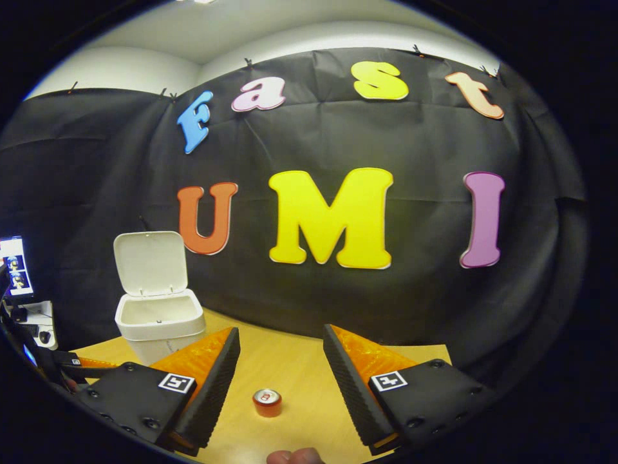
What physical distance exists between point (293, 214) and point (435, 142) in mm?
494

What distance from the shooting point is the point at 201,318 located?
0.337 metres

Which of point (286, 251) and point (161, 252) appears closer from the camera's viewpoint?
point (161, 252)

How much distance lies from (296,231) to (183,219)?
1.568 feet

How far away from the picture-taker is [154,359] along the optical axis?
253 mm

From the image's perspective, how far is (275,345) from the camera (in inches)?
23.62

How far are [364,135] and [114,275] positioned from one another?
122.3cm

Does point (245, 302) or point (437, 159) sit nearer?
point (437, 159)

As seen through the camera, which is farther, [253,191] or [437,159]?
[253,191]

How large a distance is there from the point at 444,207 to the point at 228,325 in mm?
846

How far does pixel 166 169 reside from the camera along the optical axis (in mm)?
752

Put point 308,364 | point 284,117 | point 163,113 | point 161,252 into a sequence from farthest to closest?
1. point 163,113
2. point 284,117
3. point 308,364
4. point 161,252

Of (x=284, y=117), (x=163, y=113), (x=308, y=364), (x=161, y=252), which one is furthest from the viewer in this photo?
(x=163, y=113)

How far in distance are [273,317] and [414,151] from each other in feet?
2.402

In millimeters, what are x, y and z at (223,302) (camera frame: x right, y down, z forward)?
(-313, 301, 680)

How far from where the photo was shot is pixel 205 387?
0.191 ft

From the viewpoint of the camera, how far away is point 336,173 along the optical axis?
21.10 inches

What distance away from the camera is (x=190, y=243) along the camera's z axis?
27.03 inches

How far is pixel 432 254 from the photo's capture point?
455 millimetres

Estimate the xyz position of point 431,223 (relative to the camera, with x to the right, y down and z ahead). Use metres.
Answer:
(0.311, -0.027, 0.454)

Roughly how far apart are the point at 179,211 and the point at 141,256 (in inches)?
15.10

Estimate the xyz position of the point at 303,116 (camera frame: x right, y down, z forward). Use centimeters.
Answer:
(-0.4, -42.8, 58.1)

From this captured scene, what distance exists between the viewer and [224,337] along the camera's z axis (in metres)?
0.120
